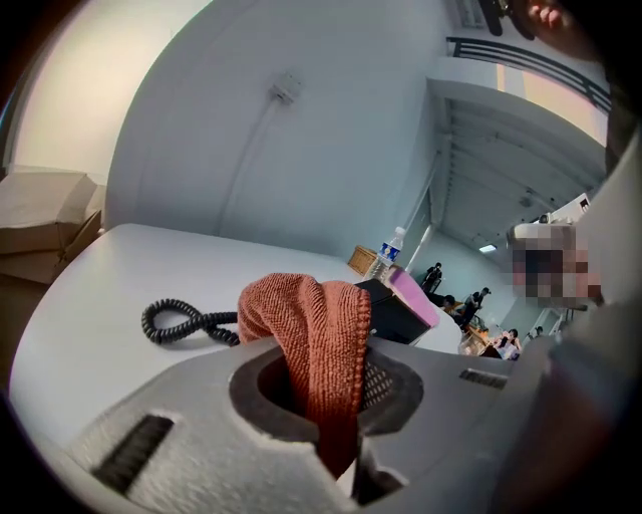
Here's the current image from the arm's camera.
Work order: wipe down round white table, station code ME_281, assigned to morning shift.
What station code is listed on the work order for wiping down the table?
ME_281

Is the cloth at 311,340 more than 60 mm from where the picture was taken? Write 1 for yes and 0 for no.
1

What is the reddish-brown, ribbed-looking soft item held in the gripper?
A folded cloth

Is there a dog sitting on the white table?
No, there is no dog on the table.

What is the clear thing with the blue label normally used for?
It is normally used for holding water or another drink.

